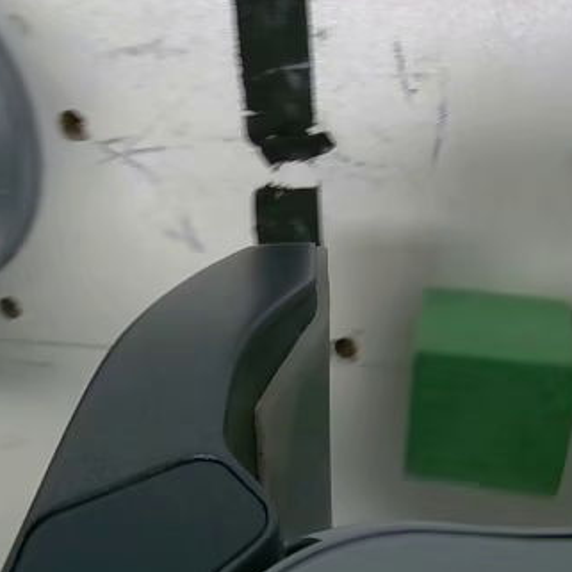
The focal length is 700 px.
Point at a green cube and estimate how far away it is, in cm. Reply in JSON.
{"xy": [496, 375], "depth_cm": 15.1}
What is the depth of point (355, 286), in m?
0.192
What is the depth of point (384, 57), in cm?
16.4
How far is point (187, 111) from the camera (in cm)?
18.0
